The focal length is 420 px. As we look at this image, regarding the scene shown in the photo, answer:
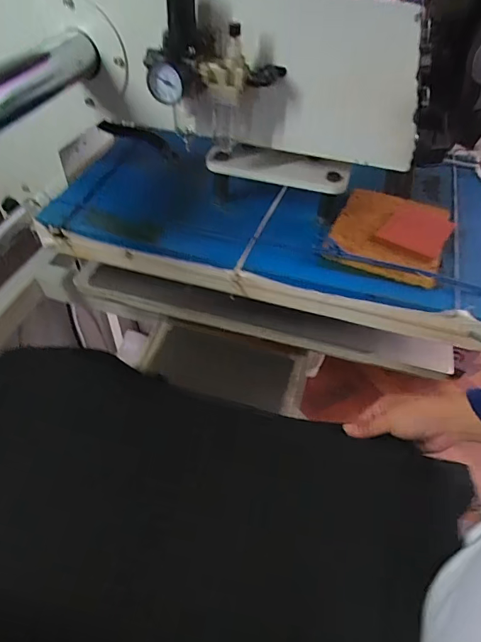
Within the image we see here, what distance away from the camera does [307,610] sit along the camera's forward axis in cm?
41.7

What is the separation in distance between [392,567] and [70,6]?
0.698 metres

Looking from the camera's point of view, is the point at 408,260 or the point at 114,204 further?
the point at 114,204

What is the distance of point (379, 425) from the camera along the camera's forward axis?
0.505 metres

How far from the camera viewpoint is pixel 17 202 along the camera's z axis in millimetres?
724

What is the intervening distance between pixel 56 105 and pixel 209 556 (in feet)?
1.939

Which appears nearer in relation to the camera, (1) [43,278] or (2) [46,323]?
(1) [43,278]

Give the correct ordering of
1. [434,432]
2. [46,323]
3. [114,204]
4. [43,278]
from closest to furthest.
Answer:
[434,432]
[114,204]
[43,278]
[46,323]

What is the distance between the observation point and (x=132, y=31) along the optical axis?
0.470m

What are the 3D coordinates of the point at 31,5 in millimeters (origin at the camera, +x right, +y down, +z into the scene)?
(-244, -369, 496)

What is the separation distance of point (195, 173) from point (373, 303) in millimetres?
324

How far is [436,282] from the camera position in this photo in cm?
51.0

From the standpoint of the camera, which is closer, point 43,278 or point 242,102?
point 242,102

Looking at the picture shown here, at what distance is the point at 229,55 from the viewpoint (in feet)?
1.438

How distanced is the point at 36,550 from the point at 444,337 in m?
0.511

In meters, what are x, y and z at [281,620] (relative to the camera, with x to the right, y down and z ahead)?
(0.040, 0.293, 0.413)

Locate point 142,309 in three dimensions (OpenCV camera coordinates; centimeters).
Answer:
(-16.0, -1.8, 69.0)

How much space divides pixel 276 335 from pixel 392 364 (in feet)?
0.574

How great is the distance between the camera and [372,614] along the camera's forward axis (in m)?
0.408

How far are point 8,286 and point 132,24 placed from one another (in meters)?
0.562

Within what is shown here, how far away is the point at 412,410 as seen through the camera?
0.496 m

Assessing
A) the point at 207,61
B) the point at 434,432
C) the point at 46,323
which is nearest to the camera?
the point at 207,61

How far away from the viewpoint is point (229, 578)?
0.432 metres
